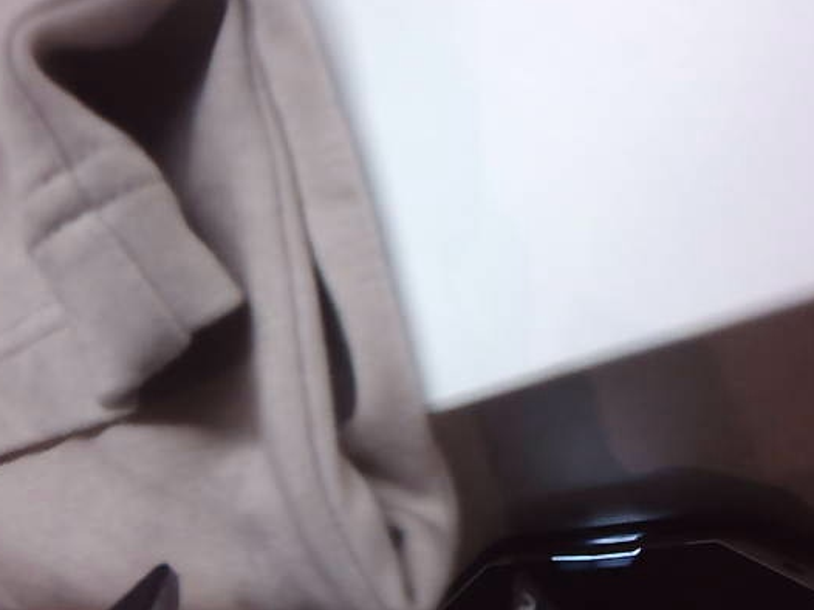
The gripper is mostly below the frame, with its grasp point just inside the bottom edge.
the cloth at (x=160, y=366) observed depth - 8.9 cm
claw alignment to the cloth - 2.2 cm to the left, 3.0 cm up
